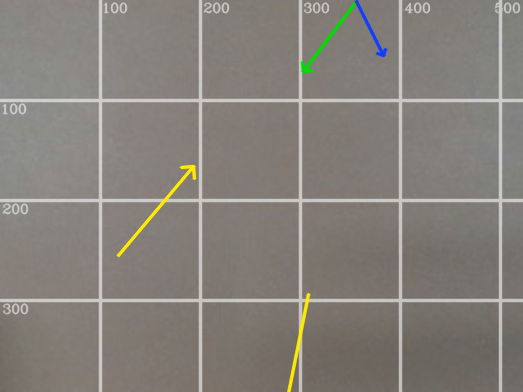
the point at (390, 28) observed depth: 62.5 cm
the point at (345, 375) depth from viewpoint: 62.8 cm
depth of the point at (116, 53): 60.6 cm
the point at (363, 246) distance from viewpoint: 62.7 cm
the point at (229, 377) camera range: 62.0 cm
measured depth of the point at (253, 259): 61.9 cm
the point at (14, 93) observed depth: 59.9 cm
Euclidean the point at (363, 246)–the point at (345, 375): 10.8 cm
